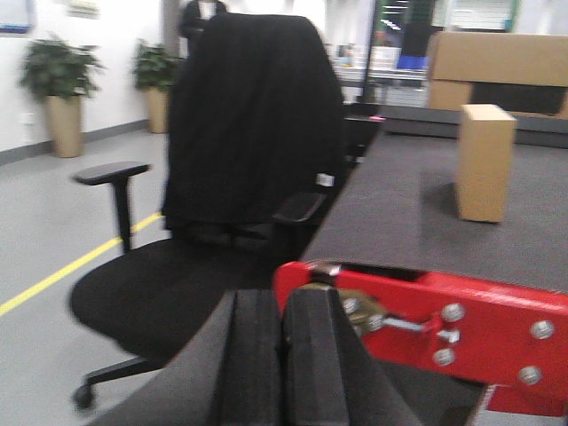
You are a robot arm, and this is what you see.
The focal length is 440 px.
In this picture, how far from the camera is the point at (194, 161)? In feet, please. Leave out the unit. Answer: 4.2
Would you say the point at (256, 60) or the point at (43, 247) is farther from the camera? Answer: point at (43, 247)
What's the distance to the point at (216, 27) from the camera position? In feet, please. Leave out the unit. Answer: 4.0
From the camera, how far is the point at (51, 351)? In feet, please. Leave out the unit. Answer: 5.6
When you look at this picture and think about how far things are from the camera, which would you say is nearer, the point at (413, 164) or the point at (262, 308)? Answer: point at (262, 308)
